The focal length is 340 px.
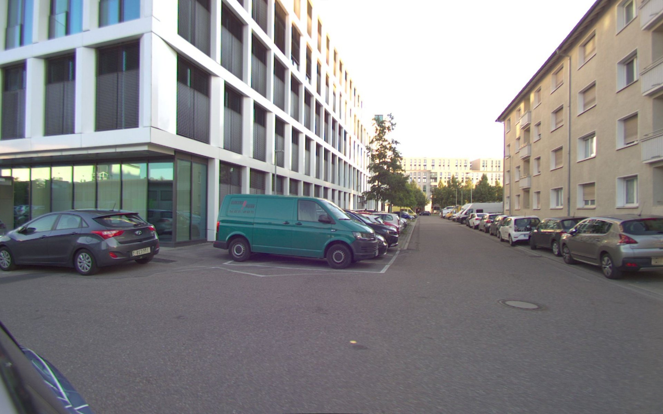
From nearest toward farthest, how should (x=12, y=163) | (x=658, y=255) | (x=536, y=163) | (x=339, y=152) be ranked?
1. (x=658, y=255)
2. (x=12, y=163)
3. (x=536, y=163)
4. (x=339, y=152)

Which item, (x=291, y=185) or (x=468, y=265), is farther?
(x=291, y=185)

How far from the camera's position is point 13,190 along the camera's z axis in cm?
1440

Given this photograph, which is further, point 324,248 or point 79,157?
point 79,157

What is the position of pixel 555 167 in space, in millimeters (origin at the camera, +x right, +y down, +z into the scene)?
(16736, -2757, 25126)

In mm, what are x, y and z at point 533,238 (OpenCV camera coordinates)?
(9368, 1431, 15595)

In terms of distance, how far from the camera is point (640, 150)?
15.1 metres

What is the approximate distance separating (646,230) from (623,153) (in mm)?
10592

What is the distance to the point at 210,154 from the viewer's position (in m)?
13.9

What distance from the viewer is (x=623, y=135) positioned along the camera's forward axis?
1667 centimetres

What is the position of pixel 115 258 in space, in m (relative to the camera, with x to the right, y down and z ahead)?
(-4.78, 1.17, 7.82)

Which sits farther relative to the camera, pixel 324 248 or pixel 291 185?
pixel 291 185

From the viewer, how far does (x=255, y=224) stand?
32.1 feet

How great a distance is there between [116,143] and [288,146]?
39.2ft

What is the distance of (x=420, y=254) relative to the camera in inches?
539

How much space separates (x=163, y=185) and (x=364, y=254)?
1174 inches

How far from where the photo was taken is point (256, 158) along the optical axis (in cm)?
1842

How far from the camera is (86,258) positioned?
306 inches

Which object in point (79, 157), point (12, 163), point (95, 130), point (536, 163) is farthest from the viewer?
point (536, 163)

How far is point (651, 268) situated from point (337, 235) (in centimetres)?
761

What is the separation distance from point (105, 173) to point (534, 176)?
78.5 meters

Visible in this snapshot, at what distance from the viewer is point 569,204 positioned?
22.0 metres

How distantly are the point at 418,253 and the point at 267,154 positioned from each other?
10.1 metres
